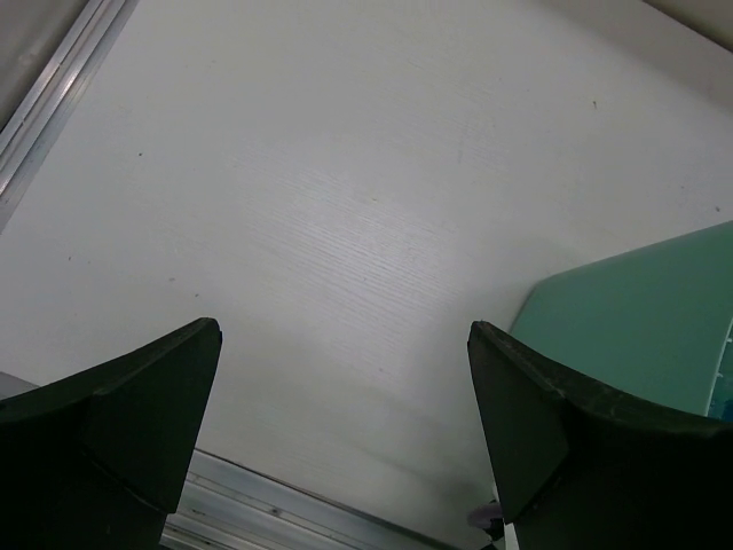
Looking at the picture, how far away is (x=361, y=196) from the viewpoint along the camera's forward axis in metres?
0.471

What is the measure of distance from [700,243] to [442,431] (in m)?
0.282

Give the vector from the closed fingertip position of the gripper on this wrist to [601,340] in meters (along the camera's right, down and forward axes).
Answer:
(0.178, 0.027, 0.167)

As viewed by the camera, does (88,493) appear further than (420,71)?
No

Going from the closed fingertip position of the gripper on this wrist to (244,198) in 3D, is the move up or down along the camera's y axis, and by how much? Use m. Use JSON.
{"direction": "up", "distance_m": 0.097}

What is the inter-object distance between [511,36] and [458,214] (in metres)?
0.229

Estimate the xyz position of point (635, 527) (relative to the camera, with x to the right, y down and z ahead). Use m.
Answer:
(0.040, 0.036, 0.064)

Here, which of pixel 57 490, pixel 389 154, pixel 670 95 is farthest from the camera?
pixel 670 95

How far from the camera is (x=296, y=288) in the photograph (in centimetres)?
44.8

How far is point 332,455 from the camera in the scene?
436mm

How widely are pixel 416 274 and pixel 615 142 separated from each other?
300 mm

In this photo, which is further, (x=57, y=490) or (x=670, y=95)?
(x=670, y=95)

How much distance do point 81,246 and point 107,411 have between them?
39.5 cm

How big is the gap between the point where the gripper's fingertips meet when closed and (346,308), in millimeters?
306

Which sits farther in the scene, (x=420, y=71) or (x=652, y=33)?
(x=652, y=33)

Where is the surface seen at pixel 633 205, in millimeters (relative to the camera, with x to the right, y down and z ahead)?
(327, -87, 527)

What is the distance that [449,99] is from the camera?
0.500 m

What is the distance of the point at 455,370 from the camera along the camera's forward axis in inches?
18.37

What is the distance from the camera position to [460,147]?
0.496 meters

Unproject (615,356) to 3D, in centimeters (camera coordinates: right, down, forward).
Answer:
(17.0, 5.1, 29.4)

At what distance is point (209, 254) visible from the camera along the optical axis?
1.433 feet

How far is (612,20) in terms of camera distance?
550 millimetres

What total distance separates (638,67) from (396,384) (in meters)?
0.489

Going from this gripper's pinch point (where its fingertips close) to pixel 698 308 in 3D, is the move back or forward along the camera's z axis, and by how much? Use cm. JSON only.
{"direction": "forward", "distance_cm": 10.4}

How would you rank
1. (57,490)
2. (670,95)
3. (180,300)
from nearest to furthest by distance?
(57,490) → (180,300) → (670,95)

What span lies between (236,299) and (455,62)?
1.170 ft

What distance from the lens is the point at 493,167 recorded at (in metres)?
0.500
